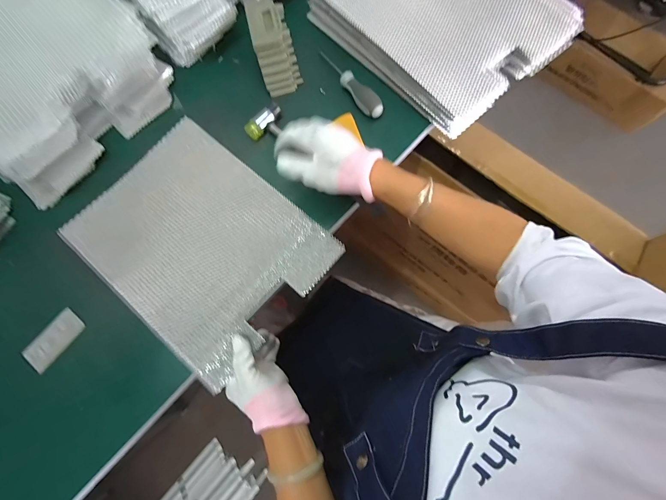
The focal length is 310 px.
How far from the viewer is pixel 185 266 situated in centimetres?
43.3

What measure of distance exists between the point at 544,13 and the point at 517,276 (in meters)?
0.431

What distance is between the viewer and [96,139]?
1.573ft

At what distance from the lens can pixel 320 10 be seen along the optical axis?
19.85 inches

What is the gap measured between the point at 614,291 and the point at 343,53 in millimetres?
490

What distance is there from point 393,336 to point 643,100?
138.5cm

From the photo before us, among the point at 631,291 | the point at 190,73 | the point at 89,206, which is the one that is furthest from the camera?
the point at 190,73

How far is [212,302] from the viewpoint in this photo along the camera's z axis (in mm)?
423

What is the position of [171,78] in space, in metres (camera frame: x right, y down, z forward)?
(-0.261, -0.277, 0.502)

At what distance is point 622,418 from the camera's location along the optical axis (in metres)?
0.177

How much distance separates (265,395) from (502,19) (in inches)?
25.33

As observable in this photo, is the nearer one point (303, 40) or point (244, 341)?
point (244, 341)

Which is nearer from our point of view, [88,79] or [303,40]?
[88,79]

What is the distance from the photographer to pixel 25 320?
55.9 cm

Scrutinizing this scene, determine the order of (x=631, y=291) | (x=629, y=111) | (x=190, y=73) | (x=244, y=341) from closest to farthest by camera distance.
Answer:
(x=631, y=291)
(x=244, y=341)
(x=190, y=73)
(x=629, y=111)

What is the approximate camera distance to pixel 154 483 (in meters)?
1.065

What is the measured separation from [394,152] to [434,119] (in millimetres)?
74

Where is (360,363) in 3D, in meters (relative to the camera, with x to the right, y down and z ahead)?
(0.052, 0.215, 0.589)

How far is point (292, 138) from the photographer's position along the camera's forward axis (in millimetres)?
362

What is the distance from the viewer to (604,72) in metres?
1.157

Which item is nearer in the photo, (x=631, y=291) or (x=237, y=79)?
(x=631, y=291)

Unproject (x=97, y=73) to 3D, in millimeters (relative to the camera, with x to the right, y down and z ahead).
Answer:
(-328, -245, 433)

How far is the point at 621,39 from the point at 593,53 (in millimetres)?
221
